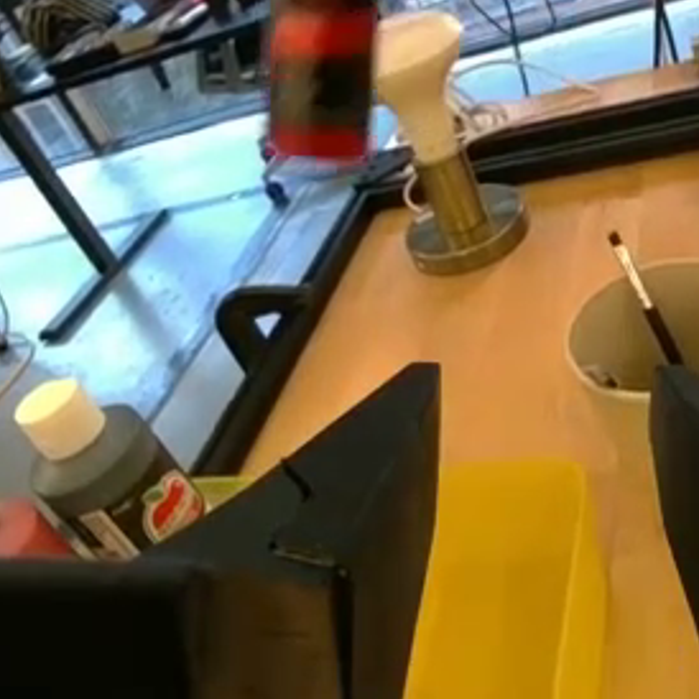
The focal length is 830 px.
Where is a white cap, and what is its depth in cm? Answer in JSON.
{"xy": [59, 417], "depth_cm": 32.2}
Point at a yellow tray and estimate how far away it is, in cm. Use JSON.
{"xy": [514, 605], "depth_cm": 37.1}
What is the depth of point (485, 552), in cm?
38.9
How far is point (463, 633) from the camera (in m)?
0.37
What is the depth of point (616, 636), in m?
0.34
